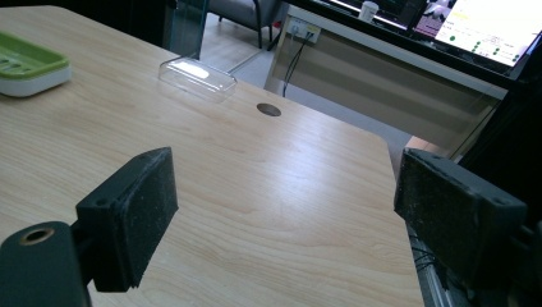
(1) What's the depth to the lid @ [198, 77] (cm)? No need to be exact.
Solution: 50cm or so.
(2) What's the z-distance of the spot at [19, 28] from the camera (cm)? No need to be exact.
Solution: Looks like 49cm.
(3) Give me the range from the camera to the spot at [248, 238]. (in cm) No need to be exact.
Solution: 30cm, roughly.
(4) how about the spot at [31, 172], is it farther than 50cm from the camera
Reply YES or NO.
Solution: NO.
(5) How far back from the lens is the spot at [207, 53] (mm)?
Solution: Roughly 2302mm.
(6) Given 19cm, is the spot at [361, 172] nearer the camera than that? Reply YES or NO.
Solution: NO.
